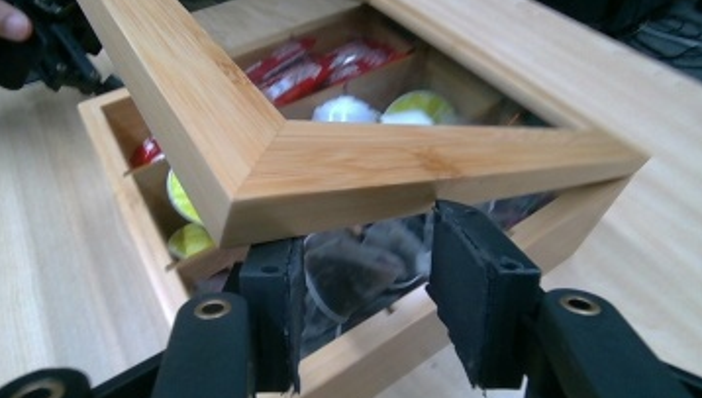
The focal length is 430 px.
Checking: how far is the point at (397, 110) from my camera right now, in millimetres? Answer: Approx. 283 millimetres.
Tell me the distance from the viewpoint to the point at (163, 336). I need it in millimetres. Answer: Approx. 240 millimetres.
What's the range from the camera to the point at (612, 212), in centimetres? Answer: Approx. 30.2 centimetres.
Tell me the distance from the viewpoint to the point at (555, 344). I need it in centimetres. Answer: Approx. 6.4 centimetres.
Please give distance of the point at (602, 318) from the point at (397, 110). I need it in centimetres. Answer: Approx. 23.0 centimetres.
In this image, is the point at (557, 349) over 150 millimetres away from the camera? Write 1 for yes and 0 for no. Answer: 0
